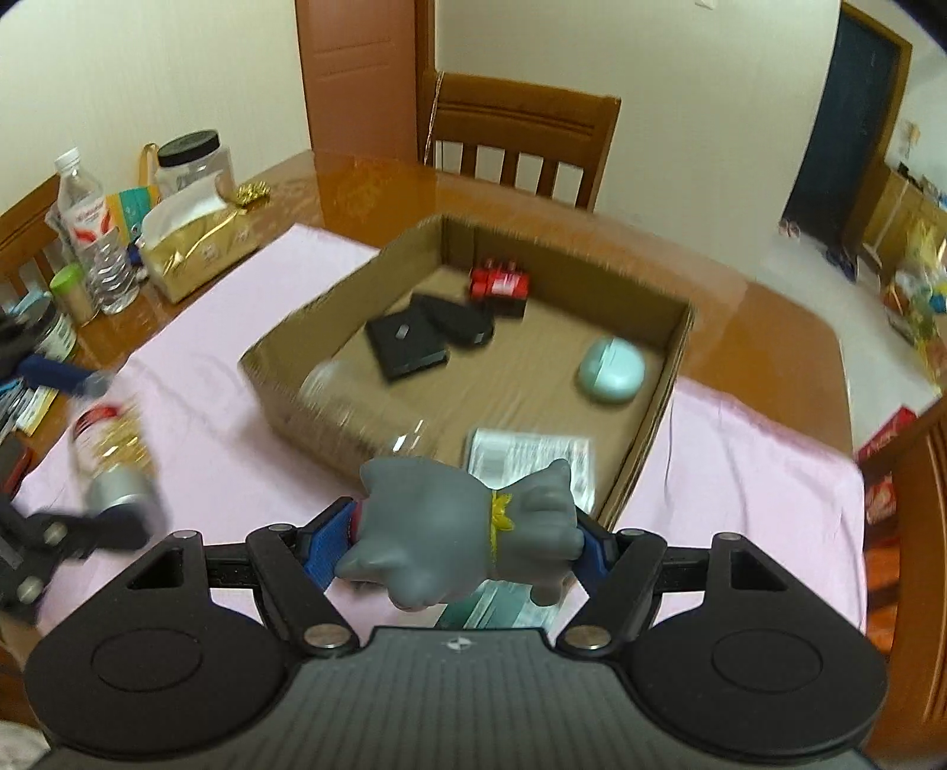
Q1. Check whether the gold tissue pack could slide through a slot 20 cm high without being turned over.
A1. Yes.

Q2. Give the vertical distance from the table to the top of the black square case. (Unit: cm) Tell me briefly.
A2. Its top is 3.1 cm up.

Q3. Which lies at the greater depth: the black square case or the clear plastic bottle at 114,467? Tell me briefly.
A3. The black square case.

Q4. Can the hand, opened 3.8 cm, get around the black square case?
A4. No.

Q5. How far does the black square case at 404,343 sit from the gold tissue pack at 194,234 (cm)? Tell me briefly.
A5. The distance is about 31.1 cm.

